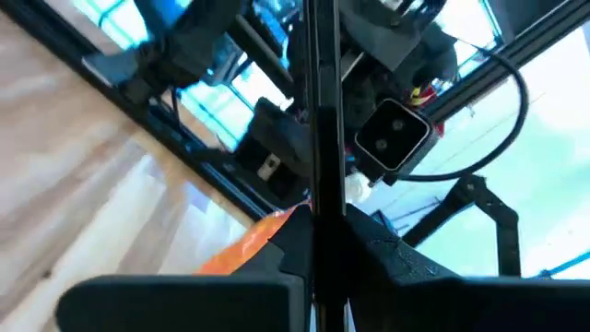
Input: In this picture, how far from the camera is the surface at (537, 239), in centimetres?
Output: 260.9 cm
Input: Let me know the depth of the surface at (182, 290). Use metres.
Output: 0.036 m
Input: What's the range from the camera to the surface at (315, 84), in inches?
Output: 3.4 in
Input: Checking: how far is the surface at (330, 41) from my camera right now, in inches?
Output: 3.3 in
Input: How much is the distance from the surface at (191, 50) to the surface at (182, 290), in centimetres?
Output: 48.5 cm
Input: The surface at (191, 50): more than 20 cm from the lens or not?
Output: yes
